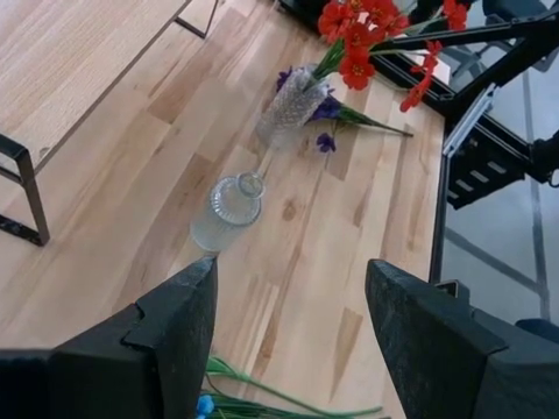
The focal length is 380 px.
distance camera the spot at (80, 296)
0.372 m.
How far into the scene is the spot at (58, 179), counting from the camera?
0.407 m.
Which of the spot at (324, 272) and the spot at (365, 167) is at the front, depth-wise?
The spot at (324, 272).
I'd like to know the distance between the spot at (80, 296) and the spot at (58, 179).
0.134 m.
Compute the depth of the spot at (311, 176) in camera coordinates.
0.573 m.
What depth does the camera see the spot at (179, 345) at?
0.073 m.
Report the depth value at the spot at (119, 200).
0.429 m.
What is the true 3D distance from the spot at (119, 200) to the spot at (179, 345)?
0.395 m.
